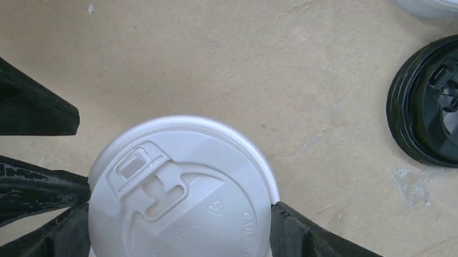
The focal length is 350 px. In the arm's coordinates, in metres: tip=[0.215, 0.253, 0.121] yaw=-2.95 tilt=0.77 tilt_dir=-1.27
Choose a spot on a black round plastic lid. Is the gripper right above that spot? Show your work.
Black round plastic lid: at (450, 96)
Spot straight below the gripper: (180, 209)
Offset right in the picture ≈ 0.164 m
Offset up in the picture ≈ 0.055 m
Picture right, in the arm's axes = (cos(yaw), sin(yaw)) = (cos(-2.95), sin(-2.95)) = (-0.982, -0.190)
Picture up, in the arm's axes = (-sin(yaw), cos(yaw)) = (0.190, -0.982)
Move = offset right · picture right + offset up · picture up = 0.164 · (-0.982, -0.190) + 0.055 · (0.190, -0.982) = (-0.151, -0.085) m
Target = tip + move = (0.215, 0.253) + (-0.151, -0.085) = (0.064, 0.168) m
Length of the move = √((-0.151)² + (-0.085)²) = 0.173 m
Lined up (within 0.02 m)? 0.173 ≥ 0.02, so no
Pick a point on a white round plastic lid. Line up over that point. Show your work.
White round plastic lid: at (183, 232)
Spot straight below the gripper: (180, 209)
Offset right in the picture ≈ 0.001 m
Offset up in the picture ≈ -0.009 m
Picture right, in the arm's axes = (cos(yaw), sin(yaw)) = (cos(-2.95), sin(-2.95)) = (-0.982, -0.190)
Picture up, in the arm's axes = (-sin(yaw), cos(yaw)) = (0.190, -0.982)
Move = offset right · picture right + offset up · picture up = 0.001 · (-0.982, -0.190) + (-0.009) · (0.190, -0.982) = (-0.003, 0.009) m
Target = tip + move = (0.215, 0.253) + (-0.003, 0.009) = (0.212, 0.262) m
Length of the move = √((-0.003)² + 0.009²) = 0.009 m
Lined up to begin with (within 0.02 m)? 0.009 < 0.02, so yes
